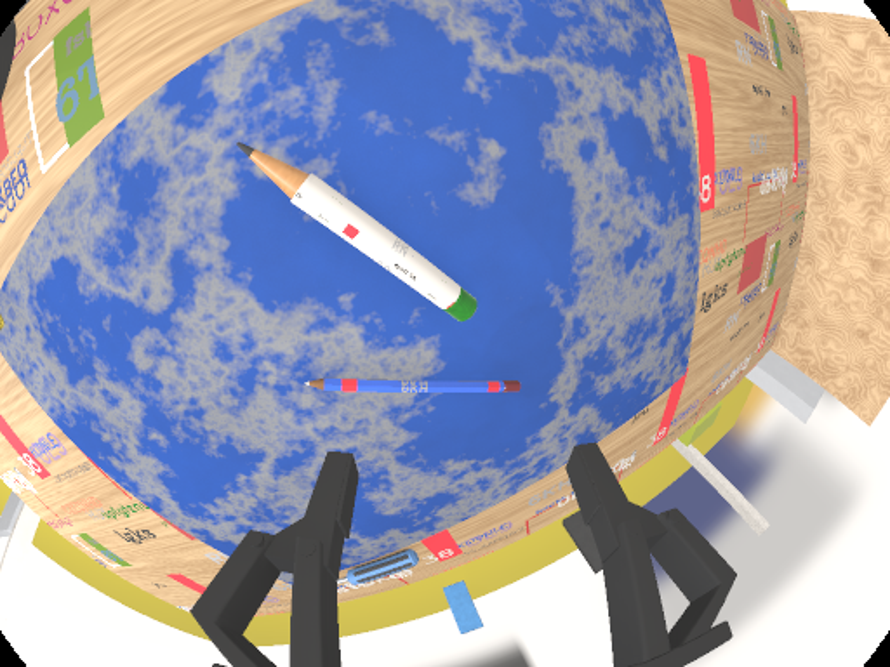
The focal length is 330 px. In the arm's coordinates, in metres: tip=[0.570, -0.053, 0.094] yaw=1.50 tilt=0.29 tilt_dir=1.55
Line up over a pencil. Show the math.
Pencil: at (416, 386)
Spot straight below the gripper: (409, 346)
Offset right in the picture ≈ 0.001 m
Offset up in the picture ≈ -0.022 m
Picture right, in the arm's axes = (cos(yaw), sin(yaw)) = (cos(1.50), sin(1.50)) = (0.071, 0.997)
Picture up, in the arm's axes = (-sin(yaw), cos(yaw)) = (-0.997, 0.071)
Move = offset right · picture right + offset up · picture up = 0.001 · (0.071, 0.997) + (-0.022) · (-0.997, 0.071) = (0.022, -0.001) m
New position = tip + move = (0.570, -0.053) + (0.022, -0.001) = (0.592, -0.054) m
Distance to move = √(0.022² + (-0.001)²) = 0.022 m
Lined up before the move (within 0.02 m)? 0.022 ≥ 0.02, so no
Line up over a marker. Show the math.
Marker: at (365, 233)
Spot straight below the gripper: (409, 346)
Offset right in the picture ≈ -0.019 m
Offset up in the picture ≈ 0.061 m
Picture right, in the arm's axes = (cos(yaw), sin(yaw)) = (cos(1.50), sin(1.50)) = (0.071, 0.997)
Picture up, in the arm's axes = (-sin(yaw), cos(yaw)) = (-0.997, 0.071)
Move = offset right · picture right + offset up · picture up = -0.019 · (0.071, 0.997) + 0.061 · (-0.997, 0.071) = (-0.062, -0.015) m
New position = tip + move = (0.570, -0.053) + (-0.062, -0.015) = (0.508, -0.068) m
Distance to move = √((-0.062)² + (-0.015)²) = 0.064 m
Lined up before the move (within 0.02 m)? 0.064 ≥ 0.02, so no
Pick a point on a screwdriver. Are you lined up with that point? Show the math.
Screwdriver: at (381, 567)
Spot straight below the gripper: (409, 346)
Offset right in the picture ≈ -0.046 m
Offset up in the picture ≈ -0.232 m
Picture right, in the arm's axes = (cos(yaw), sin(yaw)) = (cos(1.50), sin(1.50)) = (0.071, 0.997)
Picture up, in the arm's axes = (-sin(yaw), cos(yaw)) = (-0.997, 0.071)
Move = offset right · picture right + offset up · picture up = -0.046 · (0.071, 0.997) + (-0.232) · (-0.997, 0.071) = (0.228, -0.062) m
New position = tip + move = (0.570, -0.053) + (0.228, -0.062) = (0.798, -0.115) m
Distance to move = √(0.228² + (-0.062)²) = 0.236 m
Lined up (within 0.02 m)? 0.236 ≥ 0.02, so no
